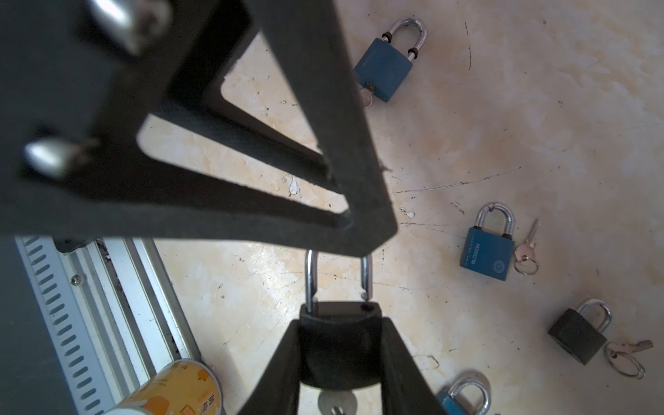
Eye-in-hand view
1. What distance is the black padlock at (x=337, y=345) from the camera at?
Approx. 8.2 cm
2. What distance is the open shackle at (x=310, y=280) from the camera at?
Approx. 9.4 cm
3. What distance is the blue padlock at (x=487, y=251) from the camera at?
Approx. 20.3 cm
